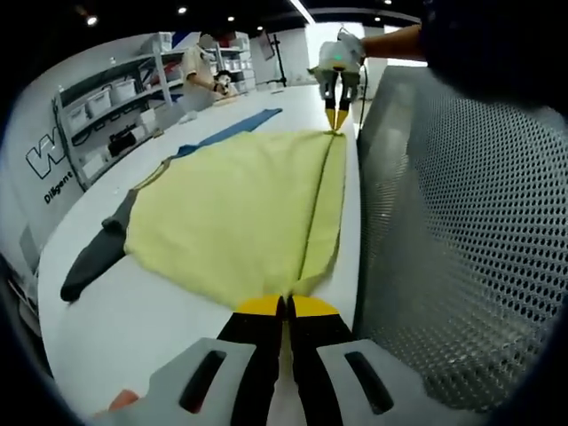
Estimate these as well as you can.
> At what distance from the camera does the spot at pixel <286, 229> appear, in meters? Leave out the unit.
0.169
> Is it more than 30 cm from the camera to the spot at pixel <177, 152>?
yes
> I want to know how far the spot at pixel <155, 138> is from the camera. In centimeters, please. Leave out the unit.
82.7
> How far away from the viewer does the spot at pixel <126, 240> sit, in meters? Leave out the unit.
0.188
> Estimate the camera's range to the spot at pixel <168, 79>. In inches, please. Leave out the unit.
76.2
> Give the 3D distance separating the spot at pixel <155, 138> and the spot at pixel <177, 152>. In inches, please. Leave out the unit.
25.3
